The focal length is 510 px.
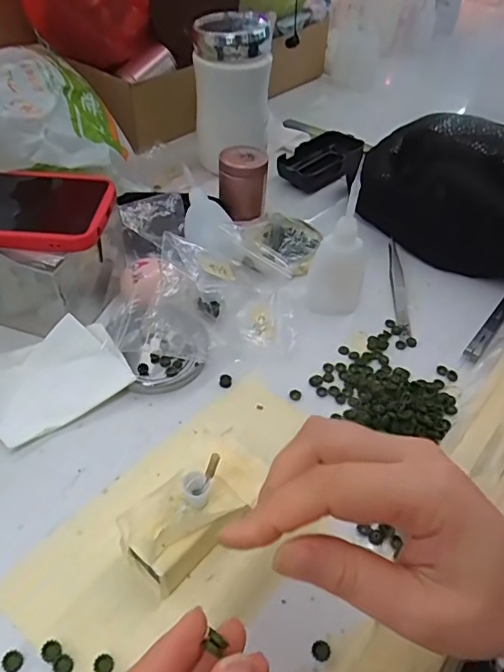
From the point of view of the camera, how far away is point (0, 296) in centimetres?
36.4

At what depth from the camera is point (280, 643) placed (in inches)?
9.78

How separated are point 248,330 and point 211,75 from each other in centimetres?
26.9

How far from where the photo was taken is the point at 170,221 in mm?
446

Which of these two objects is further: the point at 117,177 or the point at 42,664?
the point at 117,177

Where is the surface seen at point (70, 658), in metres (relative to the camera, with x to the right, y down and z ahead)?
(-0.086, 0.153, 0.239)

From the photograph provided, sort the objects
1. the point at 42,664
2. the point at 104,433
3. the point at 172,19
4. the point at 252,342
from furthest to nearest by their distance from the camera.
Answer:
the point at 172,19 → the point at 252,342 → the point at 104,433 → the point at 42,664

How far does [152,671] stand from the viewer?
0.512 ft

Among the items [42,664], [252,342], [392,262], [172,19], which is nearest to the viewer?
[42,664]

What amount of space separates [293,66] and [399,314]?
0.547m

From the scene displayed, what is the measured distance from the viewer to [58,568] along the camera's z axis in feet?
0.880

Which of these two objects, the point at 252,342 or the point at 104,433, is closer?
the point at 104,433

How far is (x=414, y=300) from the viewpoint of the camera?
16.80 inches

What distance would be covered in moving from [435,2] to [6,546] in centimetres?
103.9

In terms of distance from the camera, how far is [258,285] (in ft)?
1.400

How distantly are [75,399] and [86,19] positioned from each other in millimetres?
395

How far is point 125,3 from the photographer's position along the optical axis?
509mm

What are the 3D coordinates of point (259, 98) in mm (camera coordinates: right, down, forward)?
(8, -246, 525)

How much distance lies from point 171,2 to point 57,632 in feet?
2.035

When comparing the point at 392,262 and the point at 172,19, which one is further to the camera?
the point at 172,19

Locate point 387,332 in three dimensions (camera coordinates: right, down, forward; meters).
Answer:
(0.107, -0.003, 0.400)

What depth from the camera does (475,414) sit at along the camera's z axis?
34.7 cm

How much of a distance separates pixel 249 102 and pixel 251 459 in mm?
389
